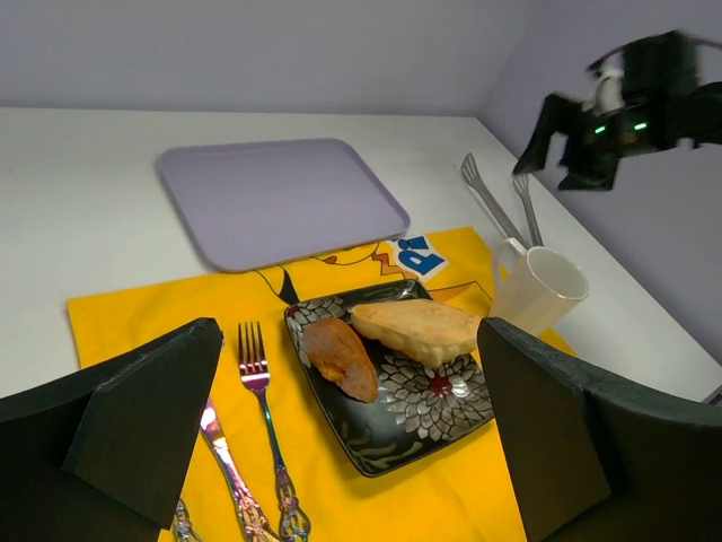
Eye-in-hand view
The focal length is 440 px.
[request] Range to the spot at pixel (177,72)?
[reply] Close to 621 millimetres.
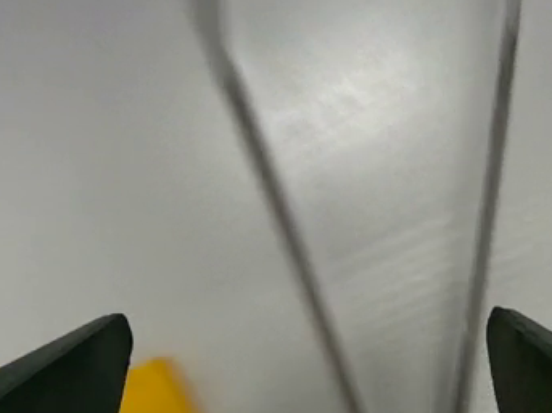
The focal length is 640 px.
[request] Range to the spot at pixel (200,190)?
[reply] Close to 278 millimetres.
